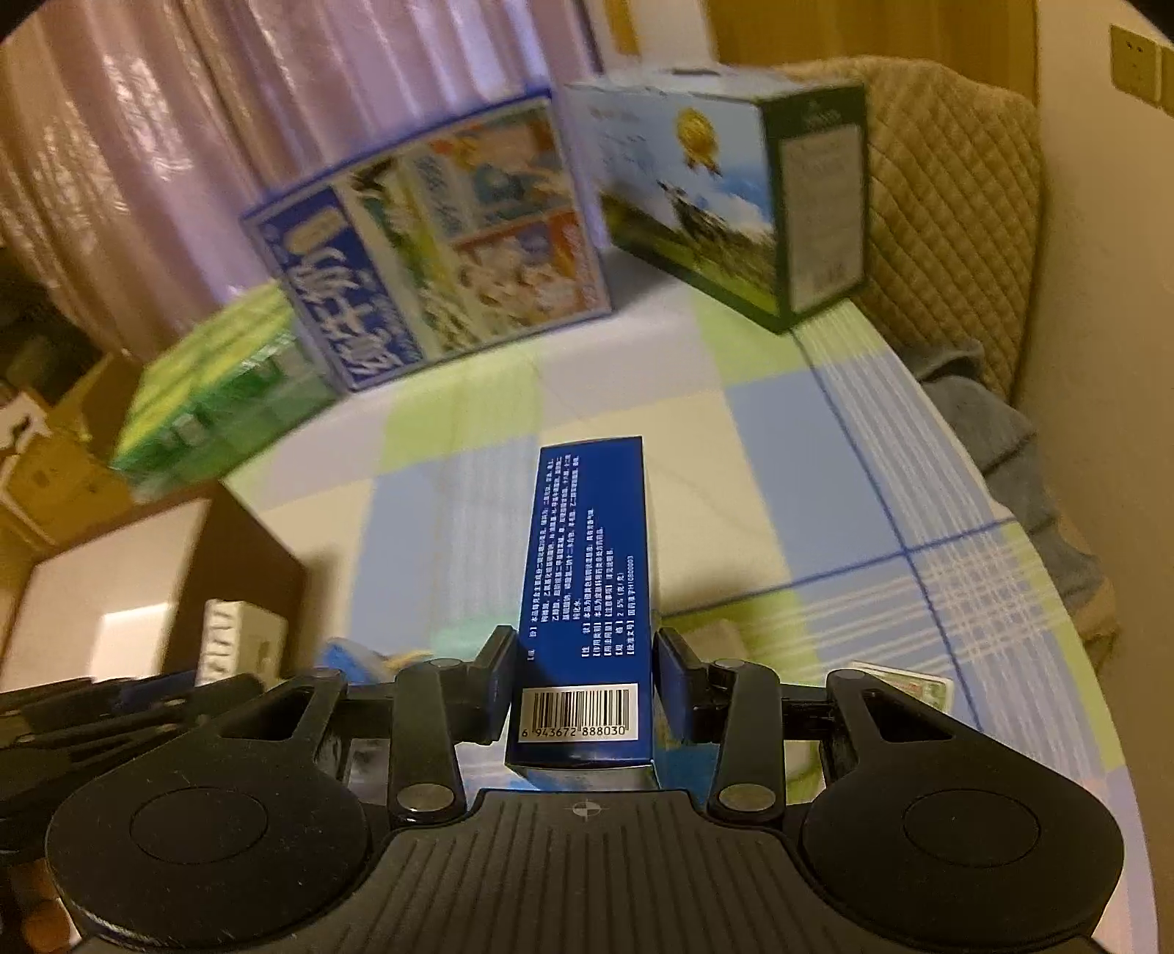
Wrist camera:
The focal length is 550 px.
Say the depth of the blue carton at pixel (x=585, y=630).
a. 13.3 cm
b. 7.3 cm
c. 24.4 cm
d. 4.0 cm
a.
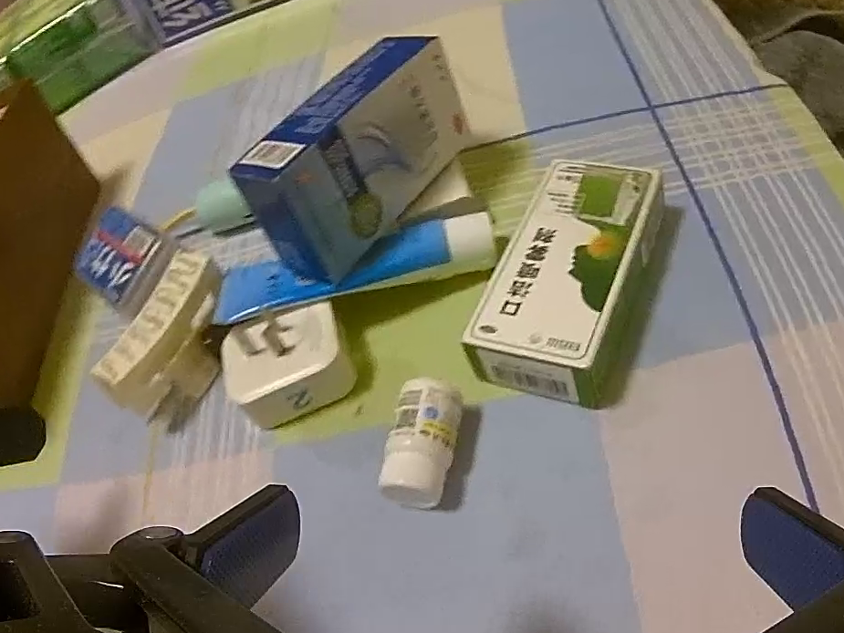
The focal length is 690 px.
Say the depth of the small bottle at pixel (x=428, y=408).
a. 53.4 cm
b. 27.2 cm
b.
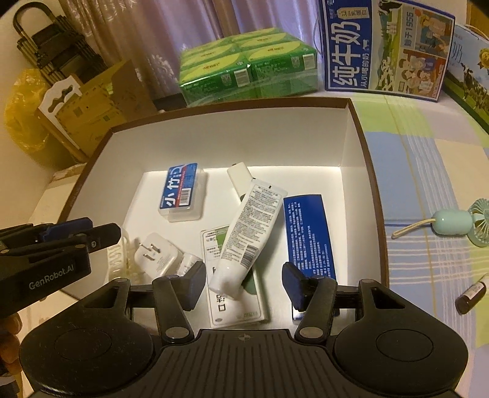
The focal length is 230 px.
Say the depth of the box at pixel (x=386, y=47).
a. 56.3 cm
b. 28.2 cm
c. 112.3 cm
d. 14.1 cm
b.
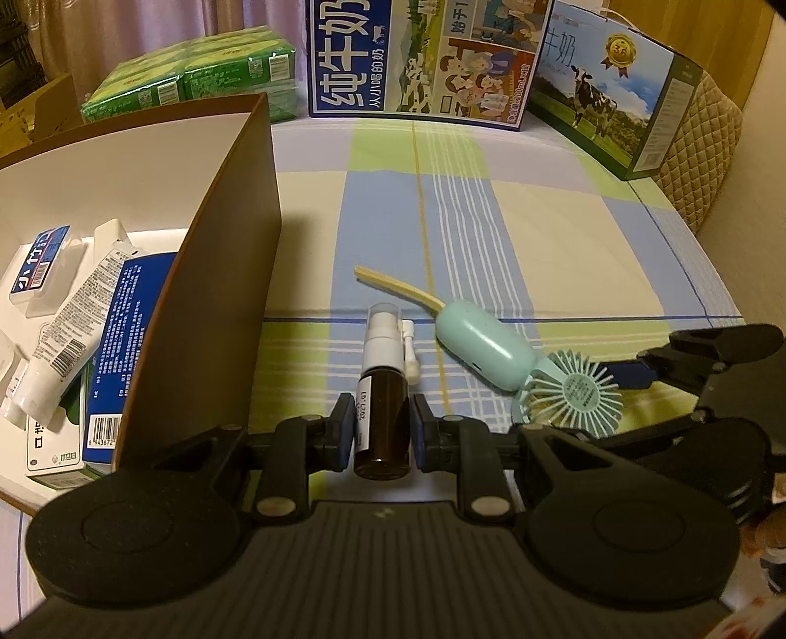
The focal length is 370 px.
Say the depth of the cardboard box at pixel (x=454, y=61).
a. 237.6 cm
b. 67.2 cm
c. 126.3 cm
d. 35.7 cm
d.
